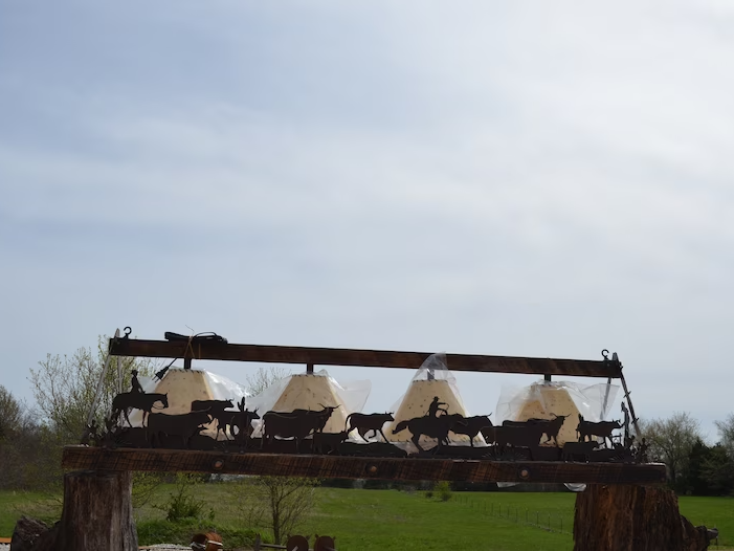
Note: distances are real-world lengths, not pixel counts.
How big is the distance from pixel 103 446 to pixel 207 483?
1744 cm

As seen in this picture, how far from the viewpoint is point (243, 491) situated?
61.8 ft

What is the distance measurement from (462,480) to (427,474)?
0.91ft

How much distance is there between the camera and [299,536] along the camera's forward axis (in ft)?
22.7

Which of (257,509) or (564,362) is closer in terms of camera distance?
(564,362)

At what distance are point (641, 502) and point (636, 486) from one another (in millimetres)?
137

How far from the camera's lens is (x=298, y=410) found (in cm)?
627

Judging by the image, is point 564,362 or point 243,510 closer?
point 564,362

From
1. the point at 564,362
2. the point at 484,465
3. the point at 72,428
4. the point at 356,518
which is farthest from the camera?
the point at 356,518

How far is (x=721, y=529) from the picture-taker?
24758mm

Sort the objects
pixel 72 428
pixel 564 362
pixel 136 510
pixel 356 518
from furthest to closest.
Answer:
1. pixel 356 518
2. pixel 136 510
3. pixel 72 428
4. pixel 564 362

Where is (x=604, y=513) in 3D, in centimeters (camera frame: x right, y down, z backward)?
(212, 212, -678)

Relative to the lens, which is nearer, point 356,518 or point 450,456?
point 450,456

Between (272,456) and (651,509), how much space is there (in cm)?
331

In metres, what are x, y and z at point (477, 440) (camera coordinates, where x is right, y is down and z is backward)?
(0.96, 1.43, -6.62)

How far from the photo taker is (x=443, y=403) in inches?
260

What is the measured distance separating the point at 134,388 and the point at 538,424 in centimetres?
337

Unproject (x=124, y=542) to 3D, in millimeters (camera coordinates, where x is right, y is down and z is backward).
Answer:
(-2039, 2241, -6498)

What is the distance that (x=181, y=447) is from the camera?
243 inches

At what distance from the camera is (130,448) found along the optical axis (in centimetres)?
611

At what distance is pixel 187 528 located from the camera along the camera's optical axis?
17199mm

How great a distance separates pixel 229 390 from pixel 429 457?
2.00 meters

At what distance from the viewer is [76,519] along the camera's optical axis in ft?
20.4
